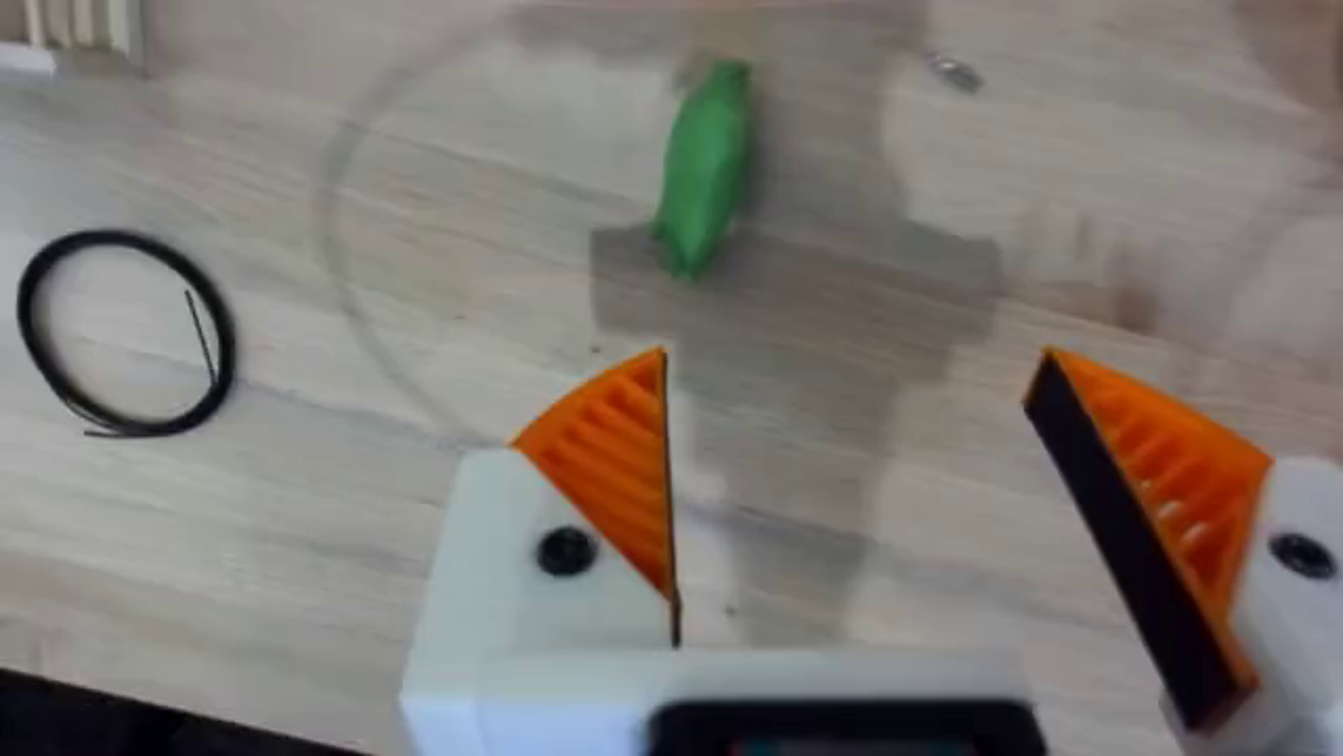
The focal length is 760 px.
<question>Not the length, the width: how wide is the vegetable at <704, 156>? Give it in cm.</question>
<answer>3.9cm</answer>
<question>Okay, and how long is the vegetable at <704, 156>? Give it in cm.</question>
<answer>9.7cm</answer>
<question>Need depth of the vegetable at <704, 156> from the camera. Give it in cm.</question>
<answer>32.3cm</answer>
